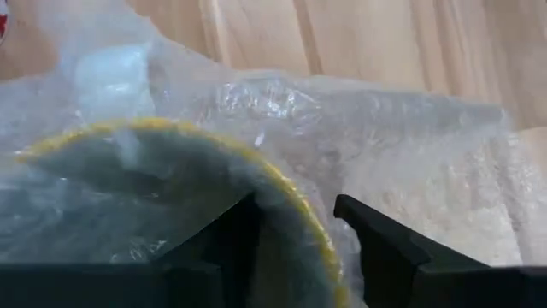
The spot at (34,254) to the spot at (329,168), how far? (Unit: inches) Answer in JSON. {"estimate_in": 5.0}
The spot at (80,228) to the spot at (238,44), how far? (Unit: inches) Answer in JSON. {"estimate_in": 4.6}
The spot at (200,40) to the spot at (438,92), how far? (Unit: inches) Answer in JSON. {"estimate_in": 5.3}
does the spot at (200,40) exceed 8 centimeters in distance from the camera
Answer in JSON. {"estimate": true}
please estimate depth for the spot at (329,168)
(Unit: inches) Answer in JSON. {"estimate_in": 5.5}
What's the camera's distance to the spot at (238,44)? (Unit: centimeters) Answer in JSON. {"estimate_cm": 15.5}
